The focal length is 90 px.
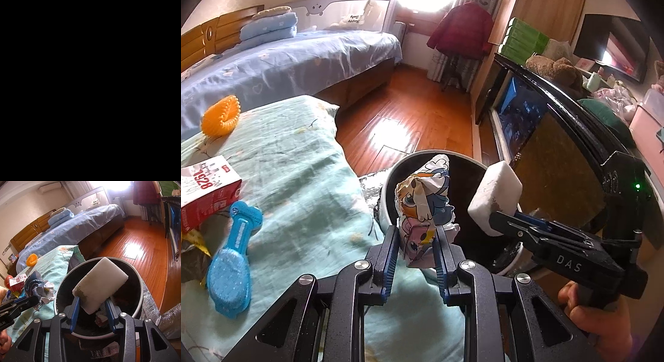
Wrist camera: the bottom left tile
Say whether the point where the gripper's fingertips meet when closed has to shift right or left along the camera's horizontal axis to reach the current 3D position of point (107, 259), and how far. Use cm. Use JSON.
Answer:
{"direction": "right", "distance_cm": 2.2}

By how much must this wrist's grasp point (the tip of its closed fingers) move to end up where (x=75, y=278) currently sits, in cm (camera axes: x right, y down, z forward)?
(-4.8, -2.3, 12.3)

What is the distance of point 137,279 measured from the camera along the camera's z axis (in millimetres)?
157

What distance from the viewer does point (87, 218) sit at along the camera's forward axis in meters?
0.84

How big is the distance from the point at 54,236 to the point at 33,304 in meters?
0.69

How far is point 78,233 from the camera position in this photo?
79.7cm

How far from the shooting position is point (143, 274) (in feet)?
2.18

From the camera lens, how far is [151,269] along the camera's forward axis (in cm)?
66.1

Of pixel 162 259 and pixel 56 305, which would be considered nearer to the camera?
pixel 56 305

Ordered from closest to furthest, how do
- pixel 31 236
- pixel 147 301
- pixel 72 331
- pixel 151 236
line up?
1. pixel 72 331
2. pixel 147 301
3. pixel 151 236
4. pixel 31 236

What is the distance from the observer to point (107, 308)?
95 mm

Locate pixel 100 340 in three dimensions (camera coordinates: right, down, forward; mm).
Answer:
(18, 126, 120)

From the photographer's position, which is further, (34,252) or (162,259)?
(162,259)

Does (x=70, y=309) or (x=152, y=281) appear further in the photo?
(x=152, y=281)

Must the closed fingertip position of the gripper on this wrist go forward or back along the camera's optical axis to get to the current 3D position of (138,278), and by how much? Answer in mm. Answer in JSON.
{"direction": "forward", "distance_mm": 25}

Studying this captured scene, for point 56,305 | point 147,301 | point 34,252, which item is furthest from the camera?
point 34,252

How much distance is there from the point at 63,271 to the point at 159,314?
0.44 m

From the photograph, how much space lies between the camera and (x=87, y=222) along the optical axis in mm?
829

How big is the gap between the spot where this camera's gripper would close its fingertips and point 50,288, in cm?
7.9

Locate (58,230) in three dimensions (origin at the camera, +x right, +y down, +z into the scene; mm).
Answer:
(-297, -389, 697)

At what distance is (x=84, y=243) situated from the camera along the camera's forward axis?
2.967 ft

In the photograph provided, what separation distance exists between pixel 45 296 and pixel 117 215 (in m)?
1.58

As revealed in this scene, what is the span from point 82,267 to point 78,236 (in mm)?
653

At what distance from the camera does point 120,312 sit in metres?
0.08

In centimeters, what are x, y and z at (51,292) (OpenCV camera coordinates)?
(-7.1, 3.7, 14.1)

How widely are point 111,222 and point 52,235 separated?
2.980 ft

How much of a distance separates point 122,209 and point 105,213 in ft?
3.75
